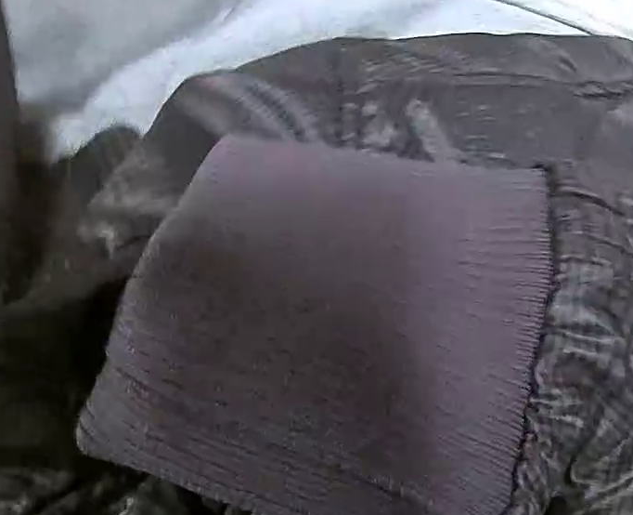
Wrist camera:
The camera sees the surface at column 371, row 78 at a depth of 19.2 centimetres.
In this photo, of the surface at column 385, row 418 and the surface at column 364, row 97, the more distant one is the surface at column 364, row 97.
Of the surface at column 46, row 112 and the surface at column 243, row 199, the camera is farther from the surface at column 46, row 112.
